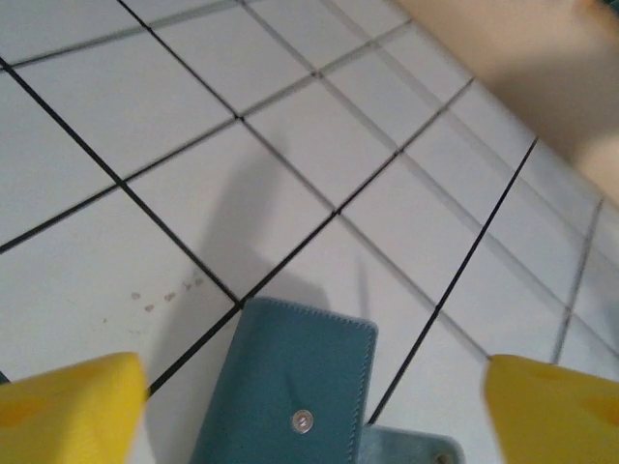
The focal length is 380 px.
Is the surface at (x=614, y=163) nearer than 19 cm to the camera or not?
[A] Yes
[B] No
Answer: [B] No
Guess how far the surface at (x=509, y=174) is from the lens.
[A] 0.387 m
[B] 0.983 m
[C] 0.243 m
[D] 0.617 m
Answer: [A] 0.387 m
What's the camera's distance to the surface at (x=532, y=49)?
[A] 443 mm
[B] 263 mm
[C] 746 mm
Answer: [A] 443 mm
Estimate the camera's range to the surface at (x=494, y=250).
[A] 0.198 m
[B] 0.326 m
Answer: [B] 0.326 m
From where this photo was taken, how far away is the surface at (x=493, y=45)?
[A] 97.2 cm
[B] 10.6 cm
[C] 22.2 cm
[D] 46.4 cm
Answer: [D] 46.4 cm
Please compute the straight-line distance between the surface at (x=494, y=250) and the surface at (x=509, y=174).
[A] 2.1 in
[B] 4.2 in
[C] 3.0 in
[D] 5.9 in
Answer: [B] 4.2 in
